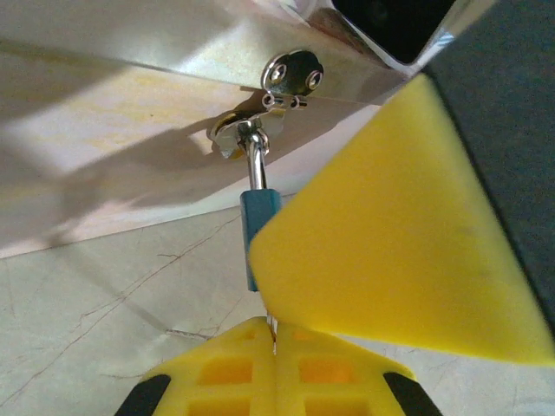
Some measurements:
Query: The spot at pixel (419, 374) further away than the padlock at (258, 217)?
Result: yes
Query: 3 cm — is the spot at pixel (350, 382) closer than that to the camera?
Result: no
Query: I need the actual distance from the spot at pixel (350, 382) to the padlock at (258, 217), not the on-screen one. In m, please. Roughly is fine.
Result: Just about 0.04 m.
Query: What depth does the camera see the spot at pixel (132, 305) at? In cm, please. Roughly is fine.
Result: 11 cm from the camera.
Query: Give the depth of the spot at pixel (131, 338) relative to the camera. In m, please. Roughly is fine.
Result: Approximately 0.10 m.
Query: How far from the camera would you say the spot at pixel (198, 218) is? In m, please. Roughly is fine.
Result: Its depth is about 0.14 m.
